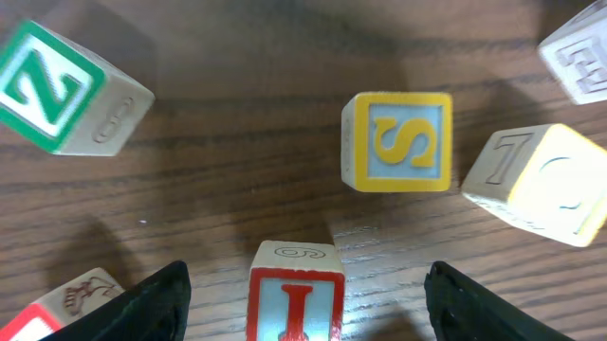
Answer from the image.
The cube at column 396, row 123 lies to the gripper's right.
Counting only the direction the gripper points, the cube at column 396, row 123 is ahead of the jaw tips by 0.7 inches.
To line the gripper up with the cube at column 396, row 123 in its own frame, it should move 1.1 inches to the right and 1.7 inches up.
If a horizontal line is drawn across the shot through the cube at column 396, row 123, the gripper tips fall below it.
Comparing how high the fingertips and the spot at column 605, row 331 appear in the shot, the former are higher.
